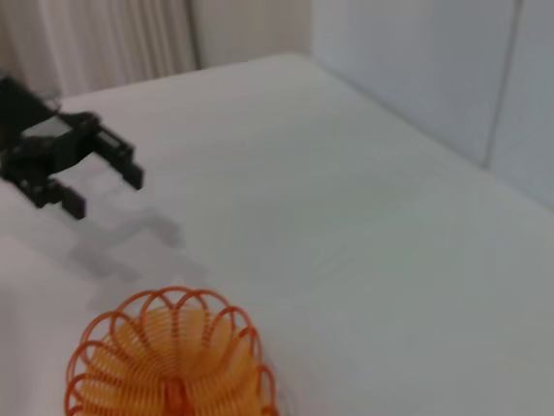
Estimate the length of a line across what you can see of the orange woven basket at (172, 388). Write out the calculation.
True size ≈ 14.6 cm
Opposite edges: (67, 376), (272, 376)
Size in the image = 272 - 67 = 205 px
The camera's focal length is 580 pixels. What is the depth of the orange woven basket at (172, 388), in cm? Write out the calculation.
Distance from the camera = focal length * true size / size in the image = 580 * 14.6 / 205 = 41.3 cm
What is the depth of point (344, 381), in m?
0.417
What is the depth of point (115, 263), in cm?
52.9
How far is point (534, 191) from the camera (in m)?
0.606
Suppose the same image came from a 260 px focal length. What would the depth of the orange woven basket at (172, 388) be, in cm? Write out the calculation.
Distance from the camera = focal length * true size / size in the image = 260 * 14.6 / 205 = 18.5 cm
